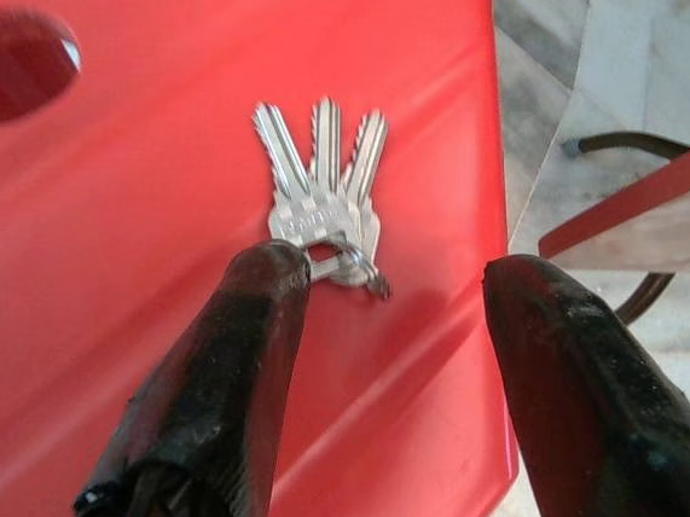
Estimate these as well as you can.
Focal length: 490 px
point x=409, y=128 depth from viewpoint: 13.6 cm.
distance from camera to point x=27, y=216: 10.5 cm.
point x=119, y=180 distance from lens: 11.1 cm.
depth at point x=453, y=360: 11.9 cm.
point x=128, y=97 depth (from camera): 11.4 cm.
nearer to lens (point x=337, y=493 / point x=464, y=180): Point x=337, y=493.
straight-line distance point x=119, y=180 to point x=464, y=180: 8.8 cm.
